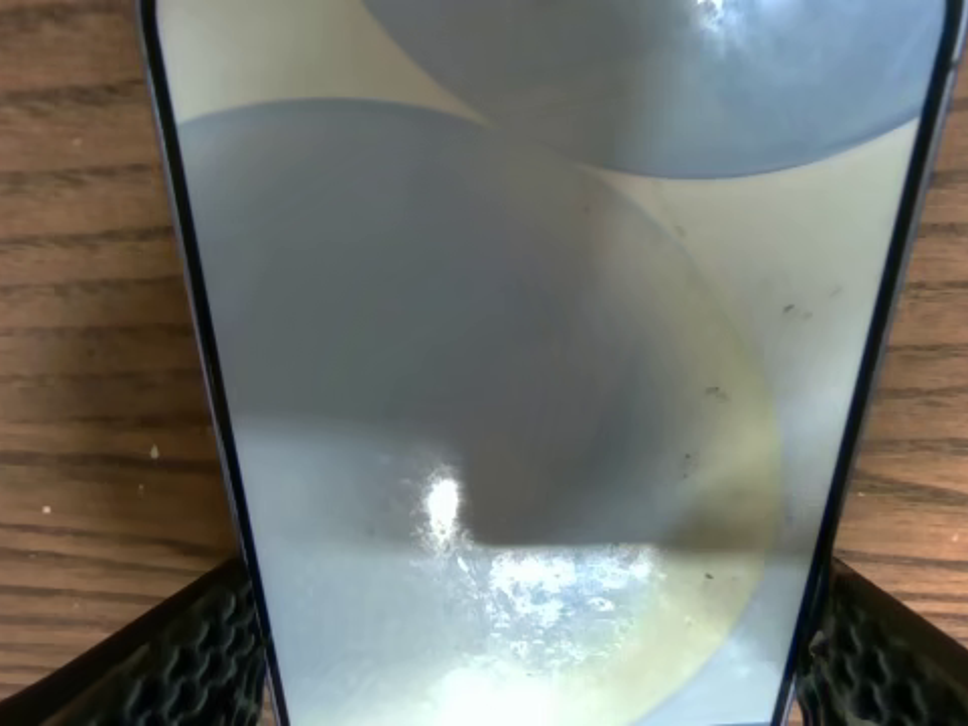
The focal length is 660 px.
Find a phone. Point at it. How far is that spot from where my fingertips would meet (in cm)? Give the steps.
Where the fingertips would meet: pixel (501, 596), depth ≈ 9.5 cm
Phone: pixel (549, 208), depth ≈ 6.5 cm
Forward = object depth − fingertip depth = 6.5 − 9.5 = -3.0 cm
Right of the fingertips ≈ 0.5 cm
Down from the fingertips ≈ -4.9 cm
Straight-line distance = √(forward² + right² + down²) = √((-3.0)² + 0.5² + (-4.9)²) = 5.8 cm
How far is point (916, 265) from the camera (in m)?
0.077
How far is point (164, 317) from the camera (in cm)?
8.0
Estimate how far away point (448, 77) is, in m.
0.060
